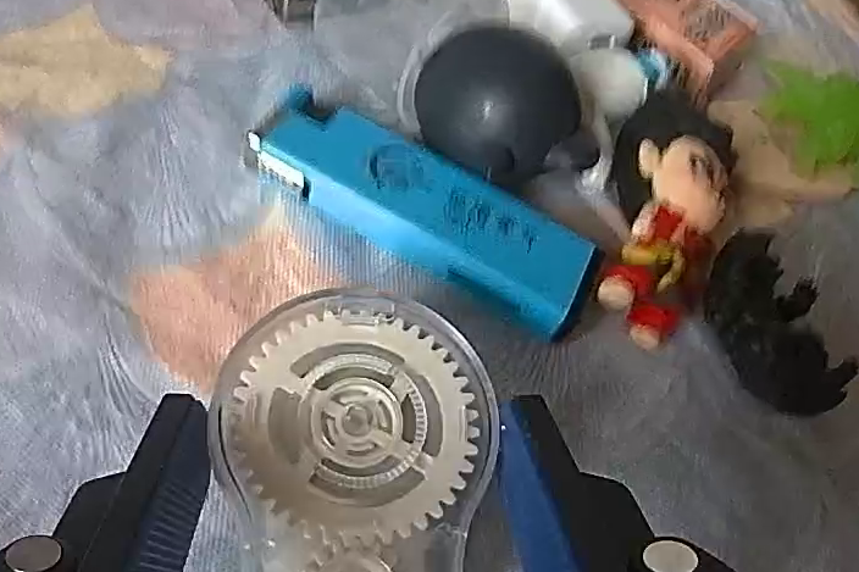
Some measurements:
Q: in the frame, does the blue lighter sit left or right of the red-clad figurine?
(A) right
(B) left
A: (B) left
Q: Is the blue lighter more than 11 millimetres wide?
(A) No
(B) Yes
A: (B) Yes
